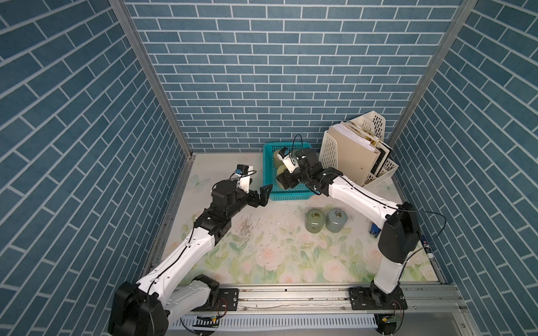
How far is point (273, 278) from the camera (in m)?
0.804
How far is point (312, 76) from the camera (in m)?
0.922
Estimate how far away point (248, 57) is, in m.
0.860
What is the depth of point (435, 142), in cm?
88.3
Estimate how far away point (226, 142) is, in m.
1.226
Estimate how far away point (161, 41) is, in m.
0.810
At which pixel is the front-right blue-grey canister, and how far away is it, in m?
(336, 217), 0.875 m
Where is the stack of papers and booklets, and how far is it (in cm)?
(355, 133), 88.6 cm
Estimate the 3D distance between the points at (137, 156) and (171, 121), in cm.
31.9
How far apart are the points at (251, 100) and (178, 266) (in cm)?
79.1
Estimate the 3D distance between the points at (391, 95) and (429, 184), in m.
0.451
